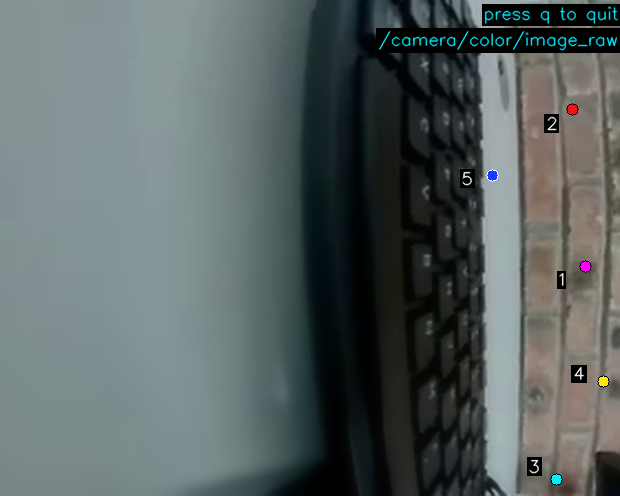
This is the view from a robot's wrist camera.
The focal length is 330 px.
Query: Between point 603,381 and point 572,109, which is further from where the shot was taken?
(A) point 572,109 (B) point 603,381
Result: (A) point 572,109
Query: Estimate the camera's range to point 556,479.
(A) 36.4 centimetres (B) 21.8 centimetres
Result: (A) 36.4 centimetres
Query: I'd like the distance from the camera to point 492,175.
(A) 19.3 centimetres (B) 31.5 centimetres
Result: (B) 31.5 centimetres
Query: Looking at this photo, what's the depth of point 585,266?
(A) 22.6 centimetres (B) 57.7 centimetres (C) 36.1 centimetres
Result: (C) 36.1 centimetres
